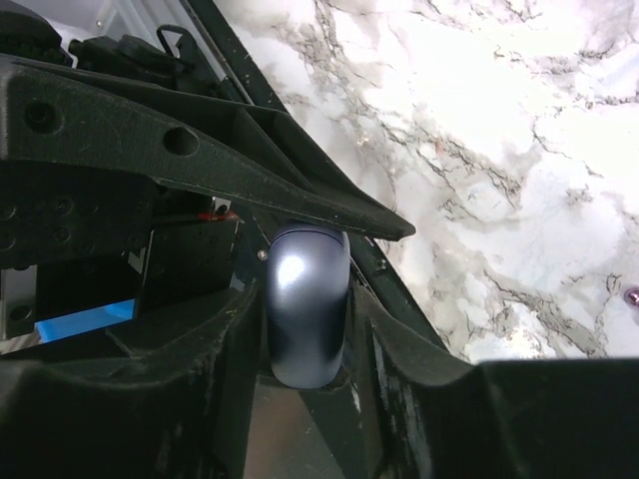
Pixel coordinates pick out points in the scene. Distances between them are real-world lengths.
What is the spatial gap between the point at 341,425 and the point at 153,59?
0.378 metres

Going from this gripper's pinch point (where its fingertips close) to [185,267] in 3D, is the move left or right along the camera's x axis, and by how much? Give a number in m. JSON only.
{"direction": "left", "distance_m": 0.054}

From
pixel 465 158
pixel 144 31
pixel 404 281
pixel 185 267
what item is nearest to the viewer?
pixel 185 267

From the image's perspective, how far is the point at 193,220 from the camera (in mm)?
171

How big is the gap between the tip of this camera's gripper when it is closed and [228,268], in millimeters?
62

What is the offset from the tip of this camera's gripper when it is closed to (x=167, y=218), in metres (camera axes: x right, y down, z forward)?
(-0.059, -0.030, 0.016)

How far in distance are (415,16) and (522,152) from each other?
144mm

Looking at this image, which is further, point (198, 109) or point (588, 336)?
point (588, 336)

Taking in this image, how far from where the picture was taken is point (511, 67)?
28.4cm

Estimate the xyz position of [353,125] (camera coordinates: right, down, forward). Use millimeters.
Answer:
(29, -106, 356)

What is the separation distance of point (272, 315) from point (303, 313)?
0.012 m

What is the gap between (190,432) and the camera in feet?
0.260

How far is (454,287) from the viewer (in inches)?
12.27

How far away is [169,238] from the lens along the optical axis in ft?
0.522

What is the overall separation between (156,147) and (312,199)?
0.048 metres

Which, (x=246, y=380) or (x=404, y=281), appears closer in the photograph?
(x=246, y=380)

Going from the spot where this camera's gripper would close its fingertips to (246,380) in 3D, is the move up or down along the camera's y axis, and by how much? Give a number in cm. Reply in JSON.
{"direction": "down", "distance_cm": 2.8}

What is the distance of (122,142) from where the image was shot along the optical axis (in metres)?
0.106

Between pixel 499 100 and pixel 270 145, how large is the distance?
222 millimetres

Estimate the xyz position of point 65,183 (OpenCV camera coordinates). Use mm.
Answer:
(-78, -18, 118)

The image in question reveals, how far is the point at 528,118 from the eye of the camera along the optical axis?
0.915 feet

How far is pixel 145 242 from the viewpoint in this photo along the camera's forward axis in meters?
0.151

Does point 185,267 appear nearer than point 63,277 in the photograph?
No

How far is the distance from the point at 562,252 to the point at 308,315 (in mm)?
223

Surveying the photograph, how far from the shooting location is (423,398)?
6.1 cm

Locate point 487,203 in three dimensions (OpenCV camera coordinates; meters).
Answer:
(0.126, -0.029, 0.297)

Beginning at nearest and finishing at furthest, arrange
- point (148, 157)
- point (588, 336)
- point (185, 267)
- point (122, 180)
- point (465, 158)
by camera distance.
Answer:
point (148, 157)
point (122, 180)
point (185, 267)
point (588, 336)
point (465, 158)
